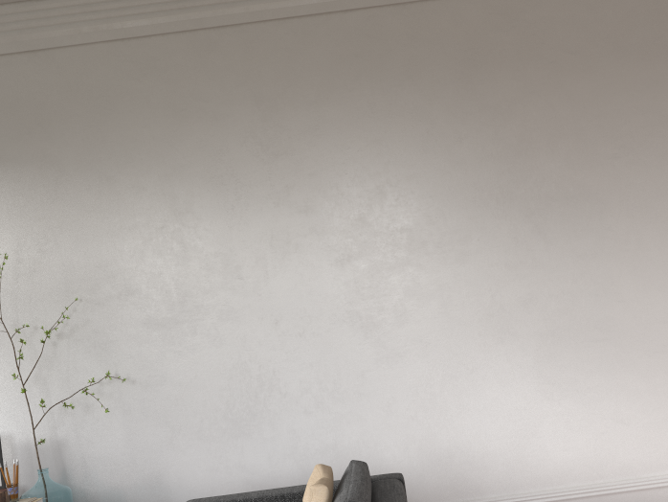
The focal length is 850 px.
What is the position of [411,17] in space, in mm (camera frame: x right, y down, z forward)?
(533, -1598, 5910)

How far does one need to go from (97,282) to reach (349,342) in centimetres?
176

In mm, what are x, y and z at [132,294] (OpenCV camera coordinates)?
(-1365, 299, 5827)

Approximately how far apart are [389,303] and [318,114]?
138cm

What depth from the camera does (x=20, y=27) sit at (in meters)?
6.00

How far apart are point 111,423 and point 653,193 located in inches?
157

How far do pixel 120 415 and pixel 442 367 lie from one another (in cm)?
220

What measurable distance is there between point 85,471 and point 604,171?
13.3ft

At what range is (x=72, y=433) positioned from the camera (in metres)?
5.76

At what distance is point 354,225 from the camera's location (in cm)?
580

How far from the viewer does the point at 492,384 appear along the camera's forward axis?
5.66m

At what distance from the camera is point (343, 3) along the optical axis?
5.92 m

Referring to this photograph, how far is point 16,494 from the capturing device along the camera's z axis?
171 inches

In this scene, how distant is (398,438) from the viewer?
565 centimetres

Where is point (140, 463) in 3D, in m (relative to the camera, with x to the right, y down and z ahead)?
(-1.31, 1.43, 5.72)

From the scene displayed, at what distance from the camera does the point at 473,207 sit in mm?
5770

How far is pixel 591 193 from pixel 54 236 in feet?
12.1

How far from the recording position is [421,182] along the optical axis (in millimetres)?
5803
